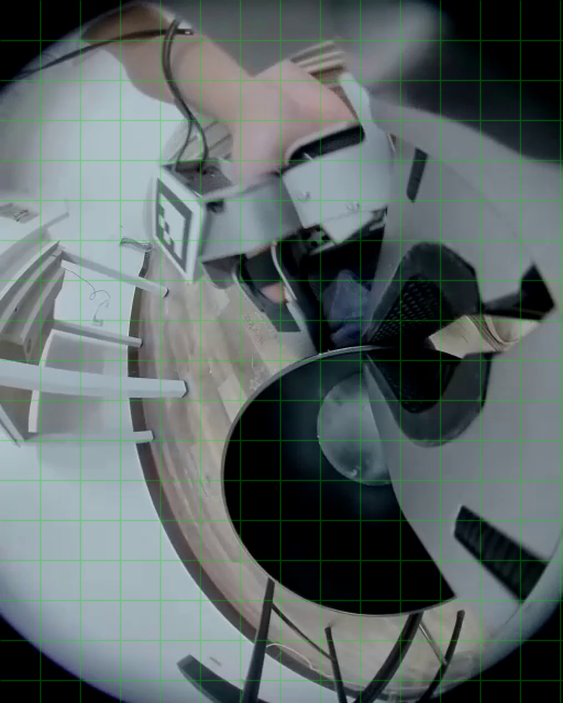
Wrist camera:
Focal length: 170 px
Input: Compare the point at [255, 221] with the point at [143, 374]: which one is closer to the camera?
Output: the point at [255, 221]
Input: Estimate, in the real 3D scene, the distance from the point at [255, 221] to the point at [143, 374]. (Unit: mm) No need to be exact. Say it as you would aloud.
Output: one thousand two hundred ninety-nine millimetres
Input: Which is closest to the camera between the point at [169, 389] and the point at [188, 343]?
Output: the point at [169, 389]
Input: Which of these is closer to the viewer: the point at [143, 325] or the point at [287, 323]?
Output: the point at [287, 323]
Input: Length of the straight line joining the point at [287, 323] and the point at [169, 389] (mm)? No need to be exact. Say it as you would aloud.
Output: six hundred ten millimetres
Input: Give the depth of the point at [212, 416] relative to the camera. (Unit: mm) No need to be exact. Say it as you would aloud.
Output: five hundred four millimetres
